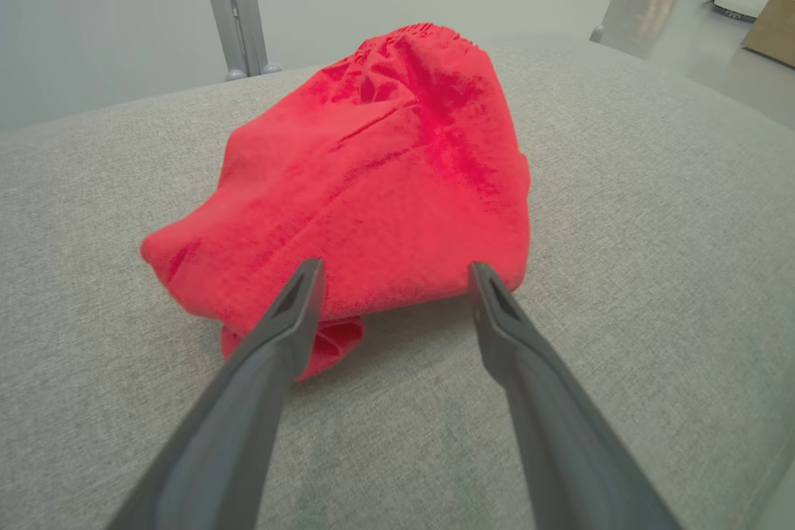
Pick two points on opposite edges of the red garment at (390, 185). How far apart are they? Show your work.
Actual span ~ 16.6 cm
Edges: (162, 283), (514, 133)
Apparent span = sqrt((514 - 162)**2 + (283 - 133)**2) = 383 px
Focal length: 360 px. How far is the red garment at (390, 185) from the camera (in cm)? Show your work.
Distance from the camera = focal length * actual span / apparent span = 360 * 16.6 / 383 = 15.6 cm
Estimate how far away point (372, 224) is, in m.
0.137
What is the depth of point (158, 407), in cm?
13.8
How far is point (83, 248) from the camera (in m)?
0.185
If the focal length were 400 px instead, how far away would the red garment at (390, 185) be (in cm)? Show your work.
Distance from the camera = focal length * actual span / apparent span = 400 * 16.6 / 383 = 17.3 cm
